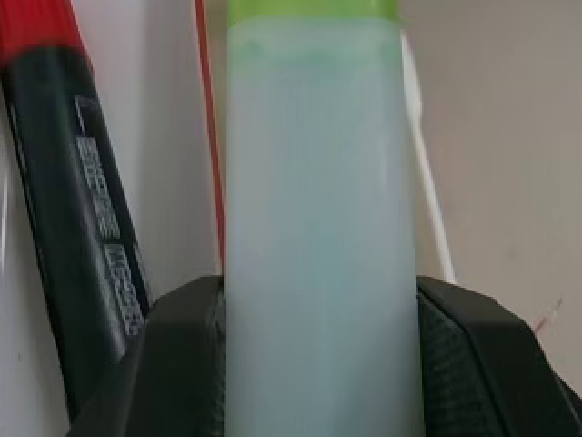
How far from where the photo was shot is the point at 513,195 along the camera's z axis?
14.5 centimetres

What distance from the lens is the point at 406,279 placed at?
0.093 metres

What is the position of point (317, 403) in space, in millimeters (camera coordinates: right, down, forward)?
(3, 22, 84)

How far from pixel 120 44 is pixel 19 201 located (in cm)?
4.4

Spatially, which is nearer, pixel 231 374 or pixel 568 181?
pixel 231 374

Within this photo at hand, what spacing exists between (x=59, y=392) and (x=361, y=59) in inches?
3.03

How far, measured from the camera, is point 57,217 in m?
0.127

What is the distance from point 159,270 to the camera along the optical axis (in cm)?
13.6

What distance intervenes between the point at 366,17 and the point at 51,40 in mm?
71

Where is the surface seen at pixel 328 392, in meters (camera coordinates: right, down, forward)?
(0.004, 0.021, 0.085)

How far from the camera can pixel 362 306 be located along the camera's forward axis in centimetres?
8.9

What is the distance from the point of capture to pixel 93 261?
0.123 m

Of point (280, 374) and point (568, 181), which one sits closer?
point (280, 374)

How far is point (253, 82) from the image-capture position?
105 millimetres

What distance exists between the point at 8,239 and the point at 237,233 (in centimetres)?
6.3

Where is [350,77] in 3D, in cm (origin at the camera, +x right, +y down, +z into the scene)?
(0.8, -2.0, 10.2)

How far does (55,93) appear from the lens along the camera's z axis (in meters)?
0.138

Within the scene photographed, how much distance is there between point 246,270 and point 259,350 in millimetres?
11

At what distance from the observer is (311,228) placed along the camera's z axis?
0.305 feet

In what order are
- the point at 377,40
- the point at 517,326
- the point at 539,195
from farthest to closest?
the point at 539,195, the point at 377,40, the point at 517,326

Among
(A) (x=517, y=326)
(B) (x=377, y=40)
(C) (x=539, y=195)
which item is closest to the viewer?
(A) (x=517, y=326)

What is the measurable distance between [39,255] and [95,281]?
0.013 m
